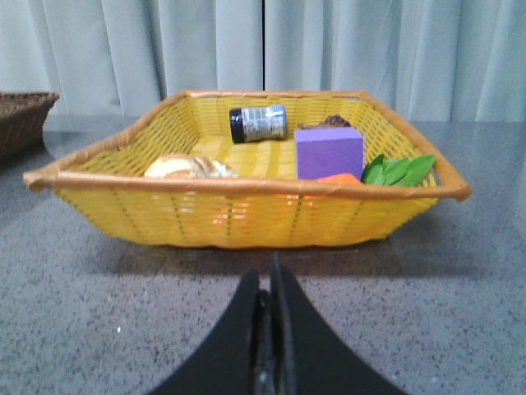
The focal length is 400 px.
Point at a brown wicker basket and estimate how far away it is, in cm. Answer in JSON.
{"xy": [25, 110], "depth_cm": 54.2}
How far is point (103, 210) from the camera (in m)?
0.28
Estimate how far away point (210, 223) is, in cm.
27.7
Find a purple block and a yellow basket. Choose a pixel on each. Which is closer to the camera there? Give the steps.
Purple block: pixel (327, 151), depth: about 35.9 cm
Yellow basket: pixel (265, 207), depth: about 26.8 cm
Depths: 26.8 < 35.9
Closer: yellow basket
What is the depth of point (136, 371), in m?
0.22
